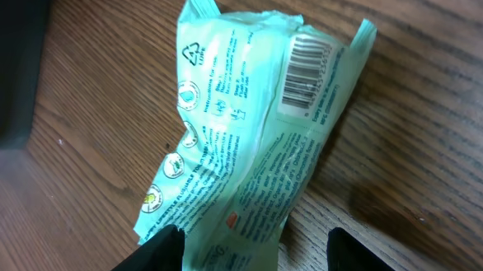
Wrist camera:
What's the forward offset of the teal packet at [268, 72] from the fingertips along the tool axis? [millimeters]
About 28 mm, forward only.
